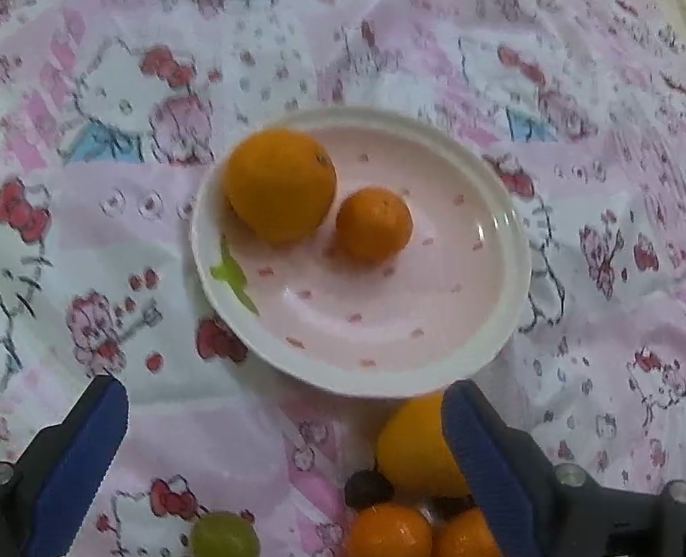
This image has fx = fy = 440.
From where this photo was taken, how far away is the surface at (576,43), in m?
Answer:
0.397 m
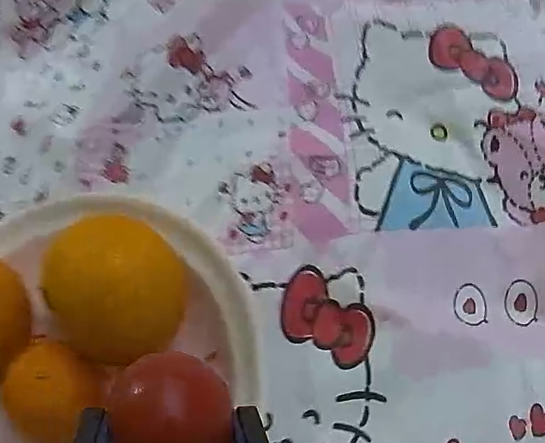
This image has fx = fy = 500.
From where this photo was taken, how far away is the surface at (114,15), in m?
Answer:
0.322 m
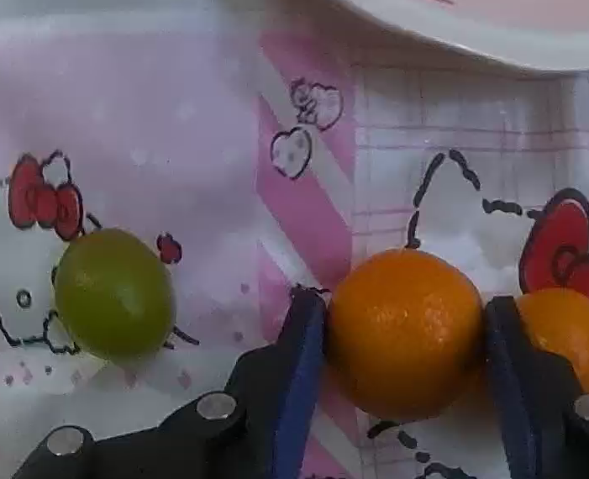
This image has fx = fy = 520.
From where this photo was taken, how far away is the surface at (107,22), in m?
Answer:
0.123 m
